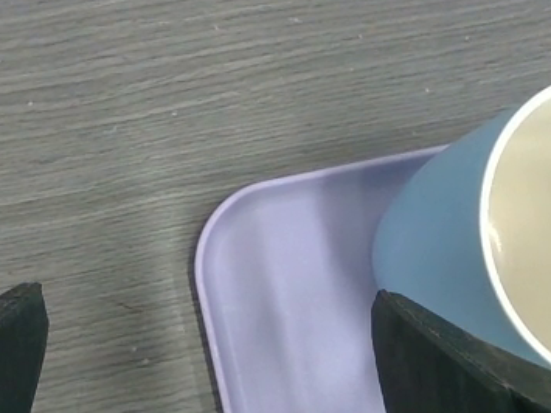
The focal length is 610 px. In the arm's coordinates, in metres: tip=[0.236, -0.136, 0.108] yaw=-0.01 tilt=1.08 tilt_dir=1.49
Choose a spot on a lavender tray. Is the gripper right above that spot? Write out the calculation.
Lavender tray: at (283, 258)
Going straight down, the gripper lands at: (177, 317)
Offset right in the image: about 0.043 m
Offset up in the image: about 0.024 m
Image right, in the arm's axes = (cos(yaw), sin(yaw)) = (cos(-0.01), sin(-0.01)) = (1.000, -0.010)
Image up, in the arm's axes = (-sin(yaw), cos(yaw)) = (0.010, 1.000)
Move = offset right * image right + offset up * image up = 0.043 * (1.000, -0.010) + 0.024 * (0.010, 1.000) = (0.043, 0.024) m
Target = tip + move = (0.236, -0.136) + (0.043, 0.024) = (0.279, -0.112) m
Length of the move = sqrt(0.043^2 + 0.024^2) = 0.049 m
Lined up (within 0.02 m)? 0.049 >= 0.02, so no
